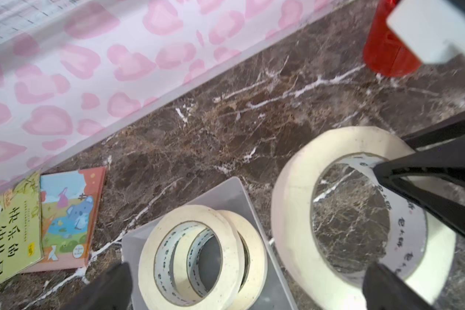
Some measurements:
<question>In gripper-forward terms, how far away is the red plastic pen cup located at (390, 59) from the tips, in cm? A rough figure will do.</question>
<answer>About 33 centimeters</answer>
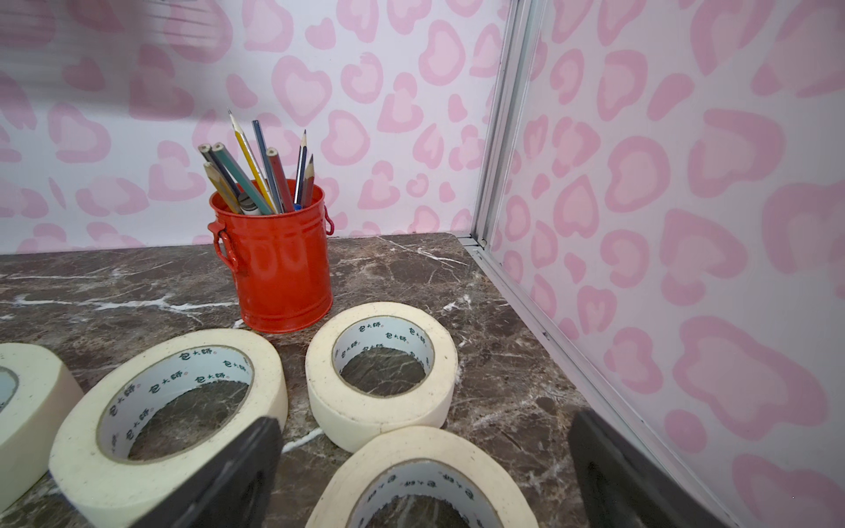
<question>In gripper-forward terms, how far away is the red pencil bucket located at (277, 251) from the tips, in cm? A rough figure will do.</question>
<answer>About 17 centimeters</answer>
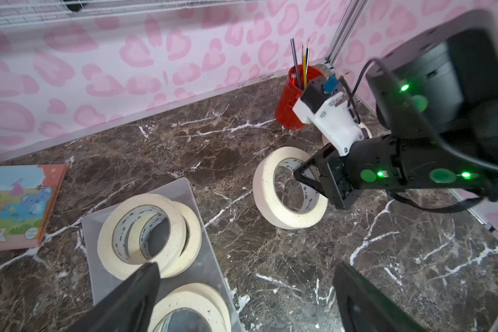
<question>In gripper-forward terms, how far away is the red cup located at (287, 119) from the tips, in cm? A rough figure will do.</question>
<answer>About 42 centimeters</answer>
